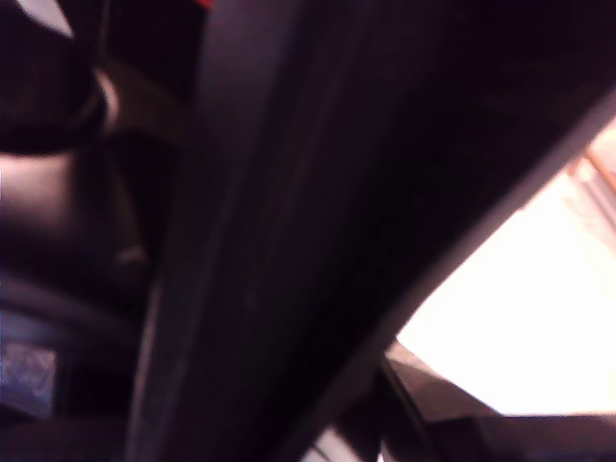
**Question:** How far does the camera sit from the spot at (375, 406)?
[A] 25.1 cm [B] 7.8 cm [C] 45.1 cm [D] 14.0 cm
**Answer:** [B] 7.8 cm

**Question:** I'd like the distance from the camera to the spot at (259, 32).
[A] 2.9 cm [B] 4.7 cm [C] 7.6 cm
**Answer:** [B] 4.7 cm

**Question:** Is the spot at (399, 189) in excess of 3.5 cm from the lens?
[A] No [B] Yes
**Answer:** [B] Yes

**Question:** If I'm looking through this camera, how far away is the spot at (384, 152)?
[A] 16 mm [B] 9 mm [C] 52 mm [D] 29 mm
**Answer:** [C] 52 mm

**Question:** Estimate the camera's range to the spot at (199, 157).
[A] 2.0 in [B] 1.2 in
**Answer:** [A] 2.0 in

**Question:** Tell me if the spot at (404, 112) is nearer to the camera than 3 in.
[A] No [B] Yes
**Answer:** [B] Yes

